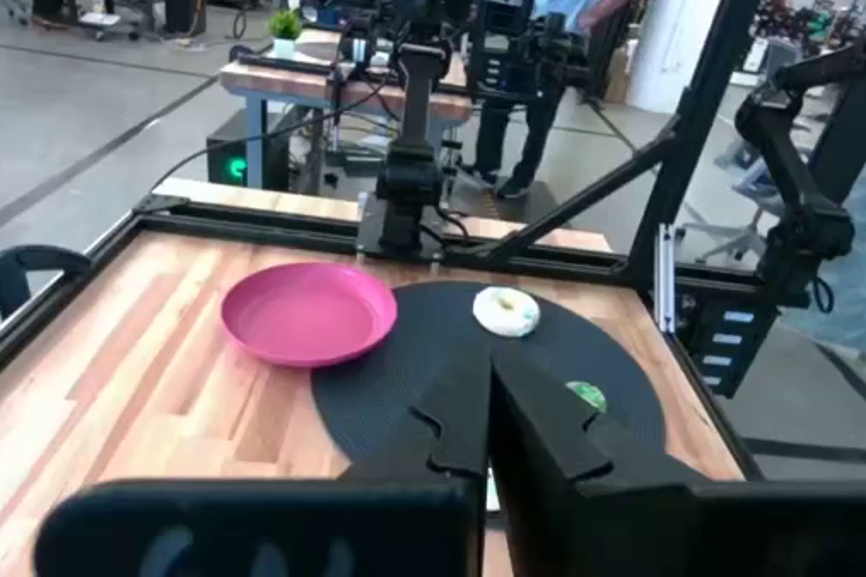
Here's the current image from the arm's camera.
From the white donut @ (504, 309), how far is the pink plate @ (308, 311) in mm? A rough figure will do. Say it as you would aloud. -> two hundred forty-two millimetres
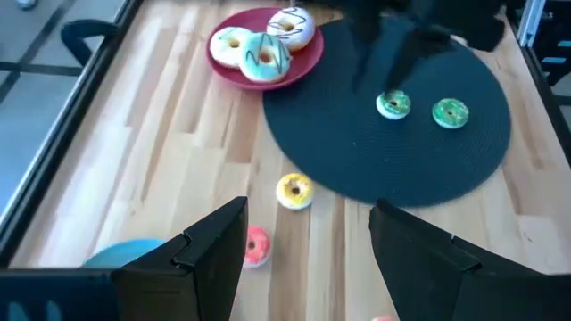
From the red donut @ (259, 244), how far is the large white donut @ (266, 58) in mm? A rough figure will do. Say it as you would aloud. -> two hundred eighty millimetres
